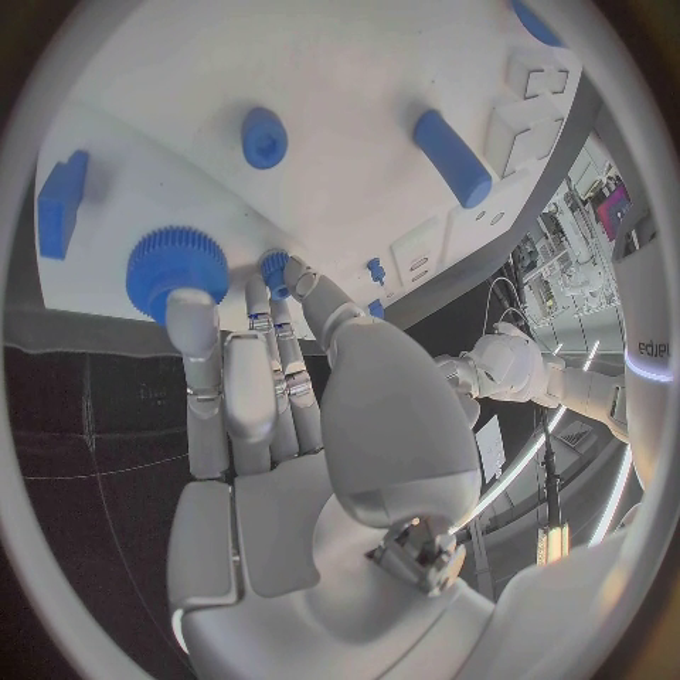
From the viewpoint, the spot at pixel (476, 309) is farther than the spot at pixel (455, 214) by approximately 485 mm.
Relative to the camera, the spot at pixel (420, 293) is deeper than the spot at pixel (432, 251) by 162 mm.
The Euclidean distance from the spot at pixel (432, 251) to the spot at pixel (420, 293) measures 173 mm.
